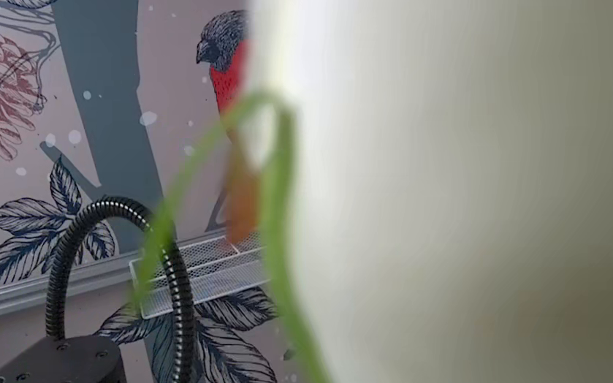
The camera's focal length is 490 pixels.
The point at [229, 48] nearer to the lens than the point at [65, 34]?
A. Yes B. No

B

For the point at [212, 20] and the point at [25, 379], which is farther from the camera?
A. the point at [212, 20] B. the point at [25, 379]

A

Tell me if the point at [9, 305] is farther away than the point at [224, 17].
A. Yes B. No

B

What's the depth of the point at [69, 174] in this frame?
A. 38 cm B. 66 cm

B

If I drew a straight line from the point at [224, 17] to the point at [9, 305], how long would it be?
A. 101 cm B. 49 cm

B

Please estimate how far the point at [69, 174] lies from the point at [212, 20].
A. 14 cm B. 29 cm

B

